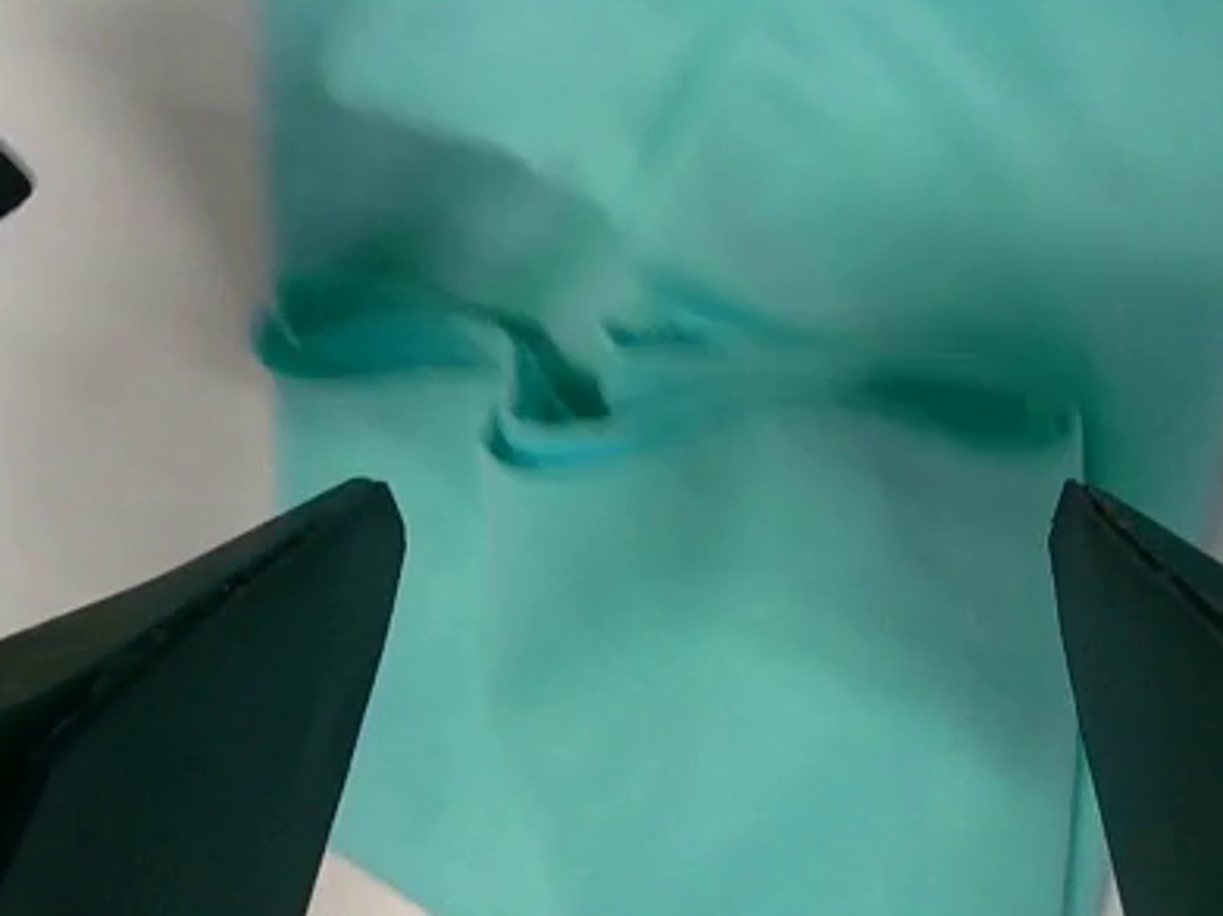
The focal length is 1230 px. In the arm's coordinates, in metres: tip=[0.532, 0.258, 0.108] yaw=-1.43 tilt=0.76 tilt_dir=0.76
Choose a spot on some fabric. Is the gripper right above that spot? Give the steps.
Fabric: at (799, 7)
Where the gripper would land: (977, 341)
Offset right in the picture ≈ -0.036 m
Offset up in the picture ≈ 0.059 m
Picture right, in the arm's axes = (cos(yaw), sin(yaw)) = (cos(-1.43), sin(-1.43)) = (0.140, -0.990)
Picture up, in the arm's axes = (-sin(yaw), cos(yaw)) = (0.990, 0.140)
Move = offset right · picture right + offset up · picture up = -0.036 · (0.140, -0.990) + 0.059 · (0.990, 0.140) = (0.053, 0.044) m
New position = tip + move = (0.532, 0.258) + (0.053, 0.044) = (0.585, 0.302) m
Length of the move = √(0.053² + 0.044²) = 0.069 m
Lined up (within 0.02 m)? 0.069 ≥ 0.02, so no
